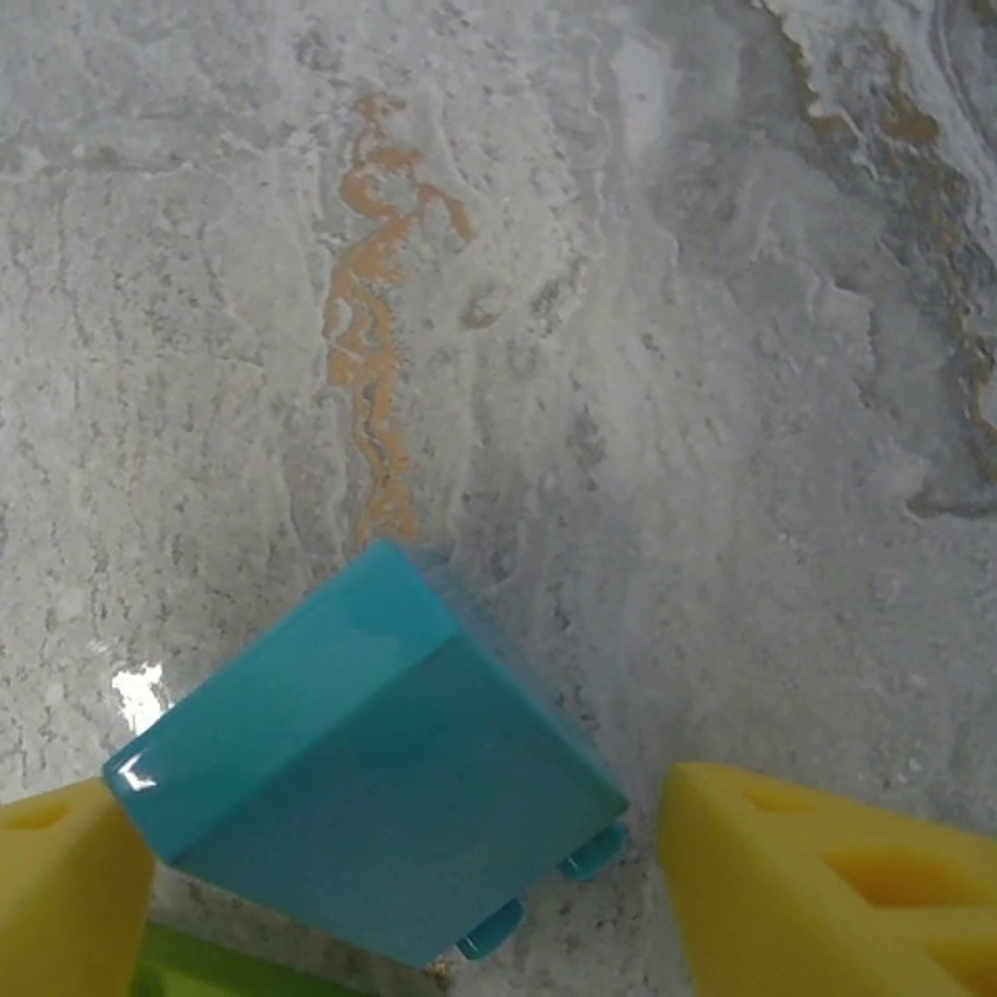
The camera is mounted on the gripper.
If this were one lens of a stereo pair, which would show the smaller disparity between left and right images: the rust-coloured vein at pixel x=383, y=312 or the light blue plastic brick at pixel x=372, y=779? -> The rust-coloured vein.
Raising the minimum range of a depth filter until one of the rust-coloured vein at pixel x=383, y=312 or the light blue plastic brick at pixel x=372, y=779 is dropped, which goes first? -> The light blue plastic brick.
